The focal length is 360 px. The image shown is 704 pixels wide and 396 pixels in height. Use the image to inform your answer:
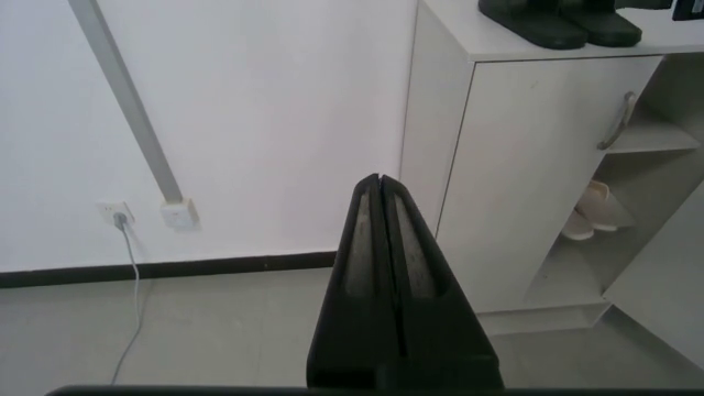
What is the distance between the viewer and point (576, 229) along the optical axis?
2.120 feet

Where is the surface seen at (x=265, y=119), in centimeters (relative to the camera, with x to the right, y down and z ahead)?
(-14.9, -15.1, 64.9)

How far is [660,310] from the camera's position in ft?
2.117

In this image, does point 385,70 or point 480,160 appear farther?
point 385,70

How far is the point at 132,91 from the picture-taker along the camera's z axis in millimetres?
589

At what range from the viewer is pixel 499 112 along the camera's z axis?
1.332 feet

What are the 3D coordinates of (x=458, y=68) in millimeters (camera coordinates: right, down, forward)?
(121, -148, 394)

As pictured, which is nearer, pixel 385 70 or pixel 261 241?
pixel 385 70

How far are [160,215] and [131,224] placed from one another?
7.4cm

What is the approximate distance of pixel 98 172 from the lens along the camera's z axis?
27.02 inches

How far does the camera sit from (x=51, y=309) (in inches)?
33.38

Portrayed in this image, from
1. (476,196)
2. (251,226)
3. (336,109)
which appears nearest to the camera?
(476,196)

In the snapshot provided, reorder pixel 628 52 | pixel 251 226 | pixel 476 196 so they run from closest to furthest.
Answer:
pixel 628 52 → pixel 476 196 → pixel 251 226

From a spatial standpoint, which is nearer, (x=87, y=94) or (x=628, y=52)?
(x=628, y=52)

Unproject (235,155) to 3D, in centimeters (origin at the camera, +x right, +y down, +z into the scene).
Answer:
(-21.5, -9.1, 69.1)

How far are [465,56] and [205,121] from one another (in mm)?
462

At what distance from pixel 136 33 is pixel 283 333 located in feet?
2.111

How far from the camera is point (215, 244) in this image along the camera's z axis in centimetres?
84.7

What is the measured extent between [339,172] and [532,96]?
1.351 ft

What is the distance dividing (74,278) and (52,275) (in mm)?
46

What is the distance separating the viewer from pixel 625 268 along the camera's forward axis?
68.2cm

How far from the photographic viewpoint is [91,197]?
2.377 ft
